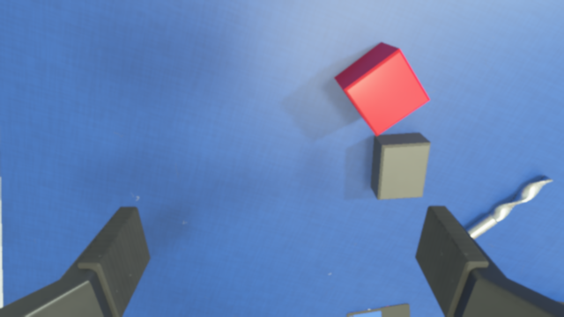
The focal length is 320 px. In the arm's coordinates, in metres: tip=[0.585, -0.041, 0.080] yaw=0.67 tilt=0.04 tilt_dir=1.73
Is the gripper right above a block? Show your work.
Block: at (382, 87)
Going straight down, the gripper lands at: (278, 131)
Gap right in the picture ≈ 0.052 m
Gap up in the picture ≈ 0.034 m
Picture right, in the arm's axes = (cos(yaw), sin(yaw)) = (cos(0.67), sin(0.67)) = (0.784, 0.621)
Picture up, in the arm's axes = (-sin(yaw), cos(yaw)) = (-0.621, 0.784)
Move = gap right × picture right + gap up × picture up = 0.052 × (0.784, 0.621) + 0.034 × (-0.621, 0.784) = (0.020, 0.059) m
New position = tip + move = (0.585, -0.041) + (0.020, 0.059) = (0.605, 0.018) m
Length of the move = √(0.020² + 0.059²) = 0.062 m
Lined up (within 0.02 m)? 0.062 ≥ 0.02, so no
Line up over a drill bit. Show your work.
Drill bit: at (506, 208)
Going straight down, the gripper lands at: (278, 131)
Gap right in the picture ≈ 0.158 m
Gap up in the picture ≈ -0.056 m
Picture right, in the arm's axes = (cos(yaw), sin(yaw)) = (cos(0.67), sin(0.67)) = (0.784, 0.621)
Picture up, in the arm's axes = (-sin(yaw), cos(yaw)) = (-0.621, 0.784)
Move = gap right × picture right + gap up × picture up = 0.158 × (0.784, 0.621) + (-0.056) × (-0.621, 0.784) = (0.159, 0.054) m
New position = tip + move = (0.585, -0.041) + (0.159, 0.054) = (0.744, 0.013) m
Length of the move = √(0.159² + 0.054²) = 0.168 m
Already lined up (within 0.02 m)? 0.168 ≥ 0.02, so no
